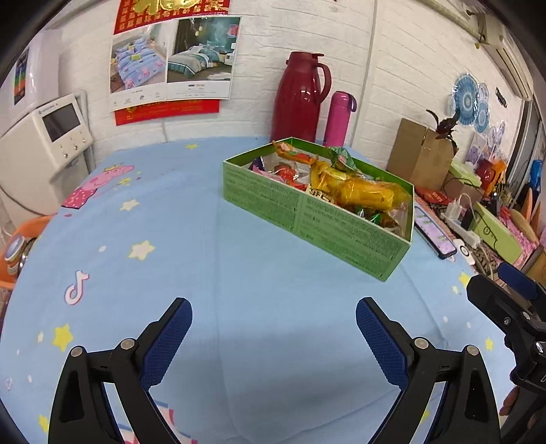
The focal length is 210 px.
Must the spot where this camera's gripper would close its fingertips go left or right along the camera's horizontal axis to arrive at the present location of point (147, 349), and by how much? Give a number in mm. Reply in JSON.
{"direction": "left", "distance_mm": 48}

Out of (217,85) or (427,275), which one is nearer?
(427,275)

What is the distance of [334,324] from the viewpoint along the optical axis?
19.9 centimetres

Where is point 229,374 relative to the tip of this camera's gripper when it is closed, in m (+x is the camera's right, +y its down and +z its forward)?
(-0.039, 0.082, 0.023)

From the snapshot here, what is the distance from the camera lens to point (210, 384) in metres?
0.144

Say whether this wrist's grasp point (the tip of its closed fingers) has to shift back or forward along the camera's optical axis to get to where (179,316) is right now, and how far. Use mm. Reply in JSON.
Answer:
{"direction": "back", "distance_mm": 39}

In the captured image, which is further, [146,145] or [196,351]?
[146,145]

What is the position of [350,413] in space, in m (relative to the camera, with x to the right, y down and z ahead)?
(0.068, 0.154, 0.130)

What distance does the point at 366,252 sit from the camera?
0.775 feet

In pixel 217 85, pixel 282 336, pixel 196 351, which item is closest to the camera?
pixel 196 351

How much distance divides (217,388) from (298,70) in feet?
2.104

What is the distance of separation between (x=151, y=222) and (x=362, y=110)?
73.8cm

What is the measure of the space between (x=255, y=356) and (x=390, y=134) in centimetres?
88.7

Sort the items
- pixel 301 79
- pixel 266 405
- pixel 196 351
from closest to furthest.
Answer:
pixel 266 405 → pixel 196 351 → pixel 301 79

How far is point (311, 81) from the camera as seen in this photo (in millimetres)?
433

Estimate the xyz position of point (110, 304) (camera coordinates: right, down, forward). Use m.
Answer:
(-0.187, 0.074, 0.178)

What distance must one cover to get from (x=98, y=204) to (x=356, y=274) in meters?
0.478

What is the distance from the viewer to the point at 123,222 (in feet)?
0.907

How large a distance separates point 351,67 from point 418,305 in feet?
2.358

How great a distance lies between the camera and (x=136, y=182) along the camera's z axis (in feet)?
1.219

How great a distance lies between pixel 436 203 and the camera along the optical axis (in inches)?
24.12

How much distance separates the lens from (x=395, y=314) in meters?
0.208

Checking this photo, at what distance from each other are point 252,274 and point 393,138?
0.832m

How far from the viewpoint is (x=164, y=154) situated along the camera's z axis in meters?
0.491

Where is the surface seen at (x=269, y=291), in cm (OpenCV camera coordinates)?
(-0.5, 5.6, 22.2)

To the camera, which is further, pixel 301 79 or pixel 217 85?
pixel 217 85

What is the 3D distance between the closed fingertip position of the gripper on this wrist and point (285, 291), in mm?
97
